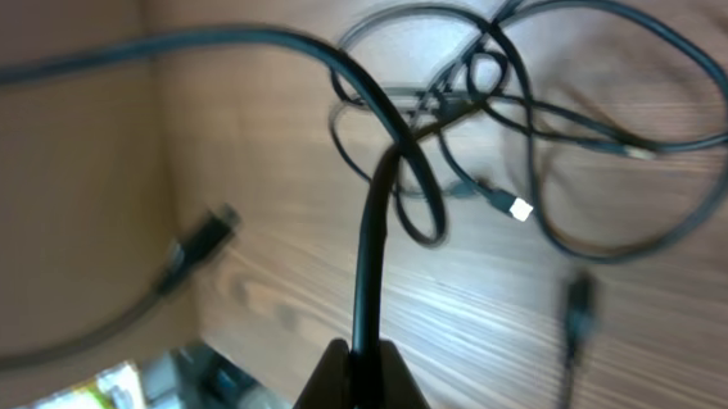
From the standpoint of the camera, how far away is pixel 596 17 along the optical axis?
25.8 centimetres

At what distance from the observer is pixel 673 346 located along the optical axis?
270 millimetres

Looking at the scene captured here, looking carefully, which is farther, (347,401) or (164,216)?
(164,216)

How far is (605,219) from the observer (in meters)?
0.28

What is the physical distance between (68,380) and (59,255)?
214mm

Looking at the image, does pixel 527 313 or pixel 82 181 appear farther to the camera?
pixel 82 181

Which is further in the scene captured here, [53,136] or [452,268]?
[53,136]

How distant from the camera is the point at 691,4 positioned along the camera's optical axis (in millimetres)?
227

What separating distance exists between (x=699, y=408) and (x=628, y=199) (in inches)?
5.66

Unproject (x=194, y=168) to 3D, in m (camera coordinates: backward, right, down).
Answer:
(-0.681, -0.277, -0.059)

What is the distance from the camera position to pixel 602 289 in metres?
0.29

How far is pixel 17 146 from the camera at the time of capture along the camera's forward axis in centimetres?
58.7

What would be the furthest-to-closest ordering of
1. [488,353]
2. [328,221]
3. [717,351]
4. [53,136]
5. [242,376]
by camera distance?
[242,376], [53,136], [328,221], [488,353], [717,351]

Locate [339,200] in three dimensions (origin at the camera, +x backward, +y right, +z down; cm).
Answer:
(-45.7, -2.7, -0.4)

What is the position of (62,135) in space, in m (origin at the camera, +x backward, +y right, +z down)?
(-0.623, -0.455, -0.105)

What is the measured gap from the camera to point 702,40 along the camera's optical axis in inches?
8.94

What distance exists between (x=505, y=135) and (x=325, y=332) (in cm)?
34.6

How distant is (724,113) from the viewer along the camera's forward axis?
0.747 feet

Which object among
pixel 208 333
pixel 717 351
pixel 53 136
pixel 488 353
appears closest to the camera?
pixel 717 351

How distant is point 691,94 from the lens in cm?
23.5

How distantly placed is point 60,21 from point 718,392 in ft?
2.76

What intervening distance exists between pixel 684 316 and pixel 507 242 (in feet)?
0.40

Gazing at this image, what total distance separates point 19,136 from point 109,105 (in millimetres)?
127
